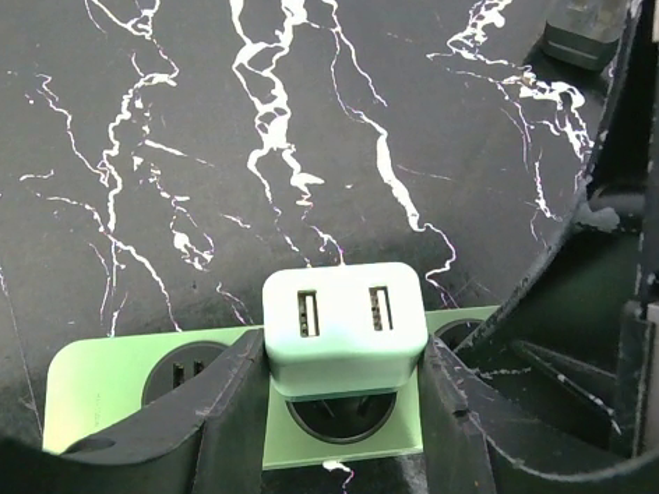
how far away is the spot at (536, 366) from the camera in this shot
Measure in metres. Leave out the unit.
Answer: 0.129
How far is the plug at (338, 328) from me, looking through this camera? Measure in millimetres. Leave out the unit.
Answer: 131
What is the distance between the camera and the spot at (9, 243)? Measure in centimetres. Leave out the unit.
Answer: 22.0
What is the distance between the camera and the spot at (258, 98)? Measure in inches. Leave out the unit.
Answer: 9.9
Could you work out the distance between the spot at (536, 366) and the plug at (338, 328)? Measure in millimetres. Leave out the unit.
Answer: 49
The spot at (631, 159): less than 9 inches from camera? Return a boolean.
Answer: true
